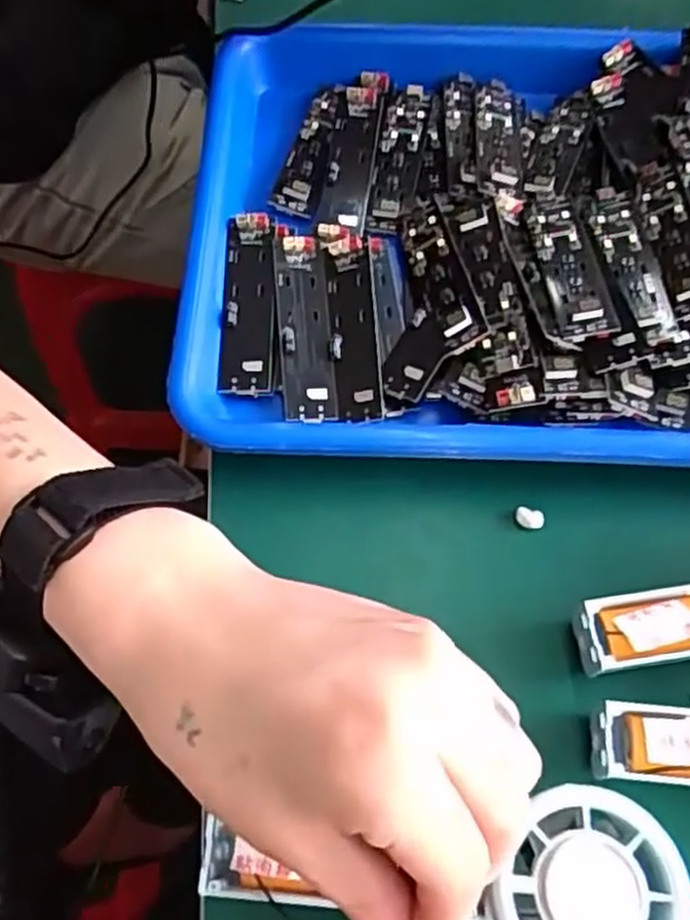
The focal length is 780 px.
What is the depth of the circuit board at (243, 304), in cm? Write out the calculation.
Edge pixels: (248, 213), (246, 396)
Physical size: about 8.5 cm
Apparent size = sqrt((248 - 246)^2 + (396 - 213)^2) = 183 px
Distance = focal length * physical size / apparent size = 780 * 8.5 / 183 = 36.2 cm
